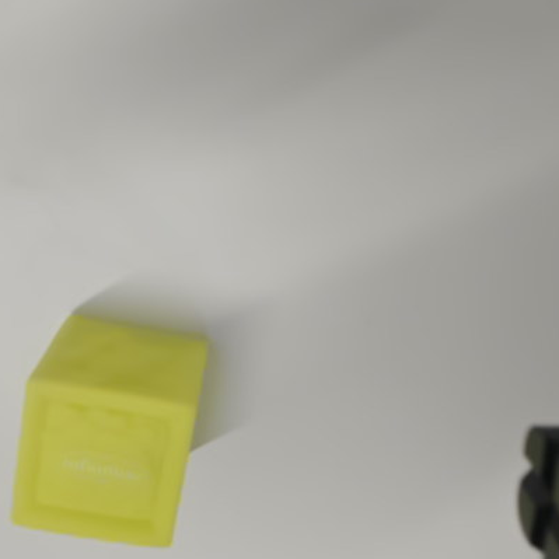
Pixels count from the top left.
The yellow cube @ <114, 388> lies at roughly 23.3 centimetres from the camera.
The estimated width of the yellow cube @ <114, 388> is 5.4 centimetres.
